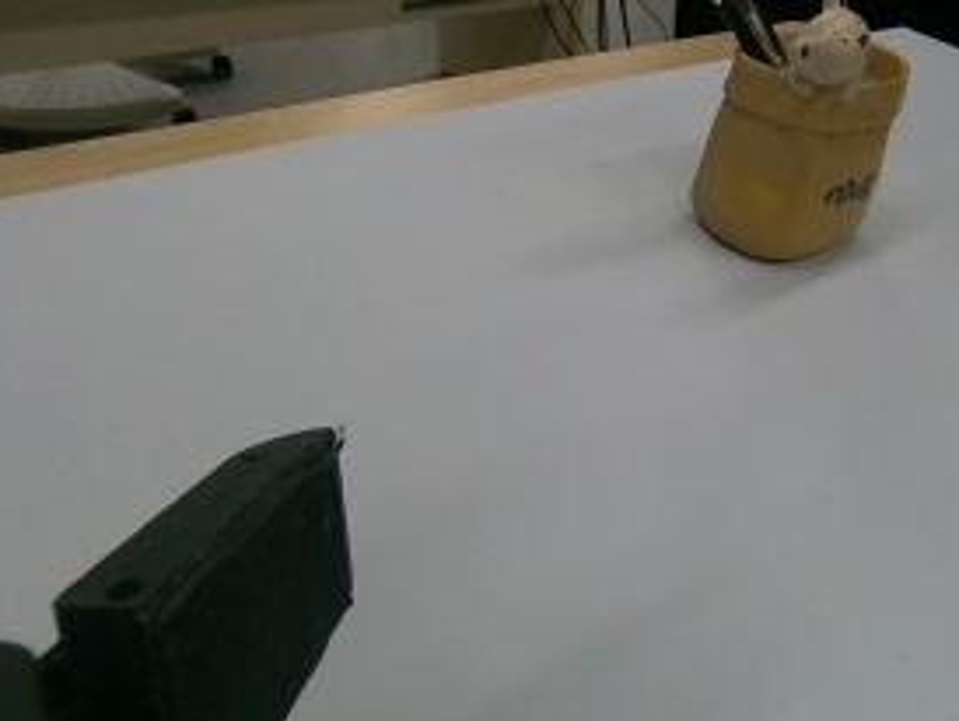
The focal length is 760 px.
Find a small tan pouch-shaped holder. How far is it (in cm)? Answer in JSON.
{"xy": [799, 148], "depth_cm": 30.4}
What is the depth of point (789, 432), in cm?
26.2
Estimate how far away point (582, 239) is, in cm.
34.2
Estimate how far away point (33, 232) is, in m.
0.311
